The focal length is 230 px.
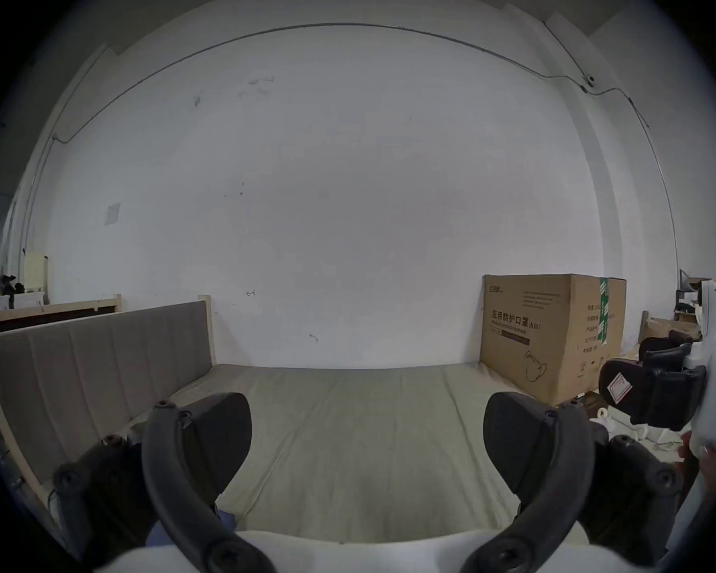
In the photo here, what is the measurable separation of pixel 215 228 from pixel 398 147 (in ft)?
3.64

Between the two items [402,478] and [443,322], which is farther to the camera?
[443,322]

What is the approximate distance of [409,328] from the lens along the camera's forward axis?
3.739ft

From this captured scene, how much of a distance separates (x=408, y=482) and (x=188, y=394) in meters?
0.87

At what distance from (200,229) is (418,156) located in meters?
1.30

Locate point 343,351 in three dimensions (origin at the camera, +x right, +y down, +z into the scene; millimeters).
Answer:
(-75, 328, 1131)

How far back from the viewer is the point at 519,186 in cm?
111.9

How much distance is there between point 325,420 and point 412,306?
2.299ft

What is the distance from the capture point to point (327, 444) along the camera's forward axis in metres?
0.53

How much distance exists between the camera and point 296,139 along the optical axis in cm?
109.2

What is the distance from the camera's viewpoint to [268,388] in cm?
86.6

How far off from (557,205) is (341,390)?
5.841ft

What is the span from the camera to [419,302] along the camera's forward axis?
1.14 m

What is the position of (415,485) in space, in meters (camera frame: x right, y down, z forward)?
(0.121, 0.435, 0.363)

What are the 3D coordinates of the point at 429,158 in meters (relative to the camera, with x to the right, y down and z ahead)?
(0.391, -0.721, 1.114)

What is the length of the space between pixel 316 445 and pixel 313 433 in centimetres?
6.3

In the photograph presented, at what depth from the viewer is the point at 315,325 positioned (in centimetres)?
112.4

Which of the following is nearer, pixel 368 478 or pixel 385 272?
pixel 368 478

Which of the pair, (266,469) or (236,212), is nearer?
(266,469)

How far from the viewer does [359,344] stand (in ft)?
3.71

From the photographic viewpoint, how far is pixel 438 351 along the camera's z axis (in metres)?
1.15
